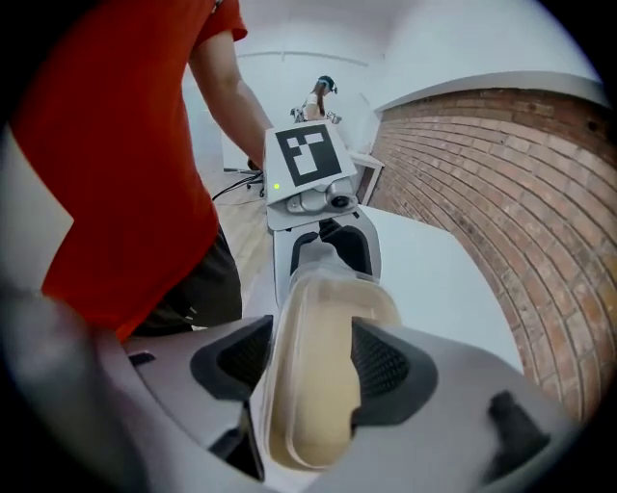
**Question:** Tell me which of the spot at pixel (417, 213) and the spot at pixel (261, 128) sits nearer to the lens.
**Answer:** The closer one is the spot at pixel (261, 128).

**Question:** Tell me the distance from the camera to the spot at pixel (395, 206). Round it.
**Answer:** Its depth is about 113 centimeters.

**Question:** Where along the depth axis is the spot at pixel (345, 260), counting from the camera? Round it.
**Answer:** The camera is 22 centimeters from the spot at pixel (345, 260).

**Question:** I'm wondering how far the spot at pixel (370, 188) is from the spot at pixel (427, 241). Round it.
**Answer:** Roughly 158 centimeters.

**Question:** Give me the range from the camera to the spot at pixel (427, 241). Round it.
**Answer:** Looks like 36 centimeters.

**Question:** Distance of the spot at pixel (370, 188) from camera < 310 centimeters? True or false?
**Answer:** true

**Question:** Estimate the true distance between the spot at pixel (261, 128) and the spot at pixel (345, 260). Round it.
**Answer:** About 24 centimeters.

